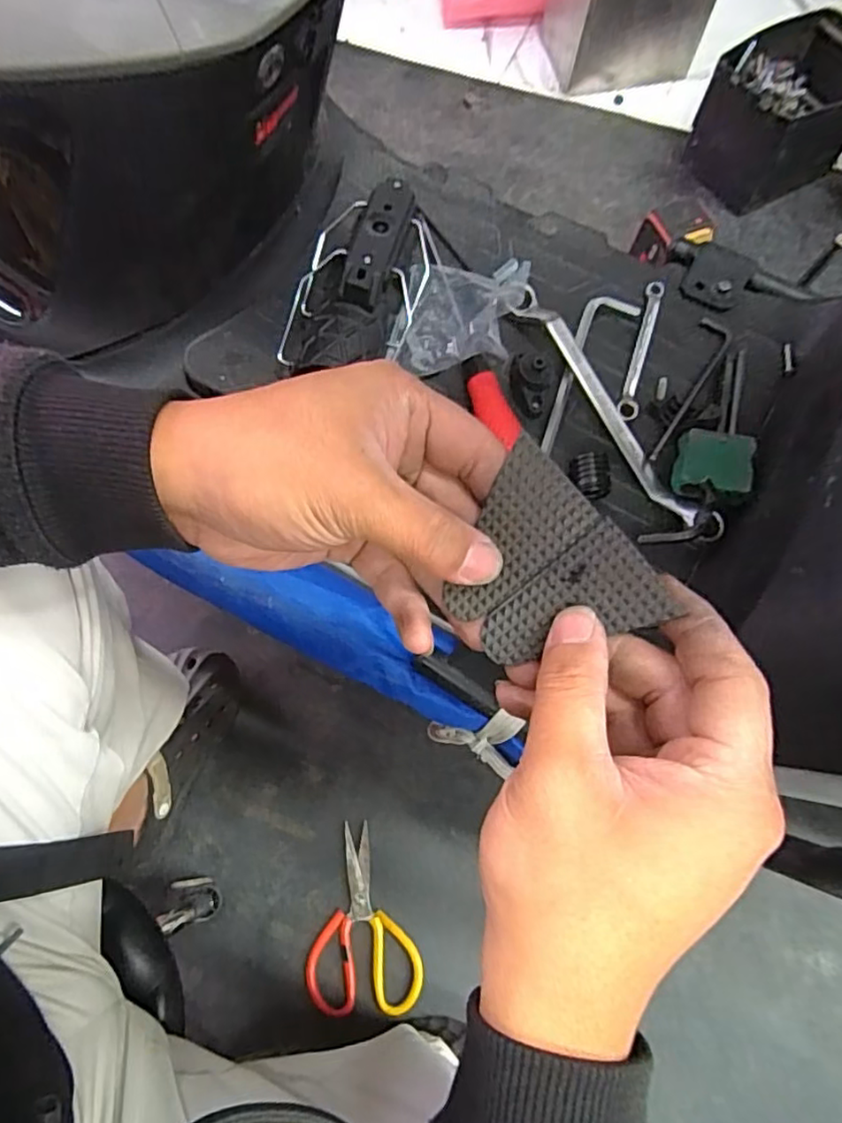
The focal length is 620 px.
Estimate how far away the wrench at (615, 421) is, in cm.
47.6
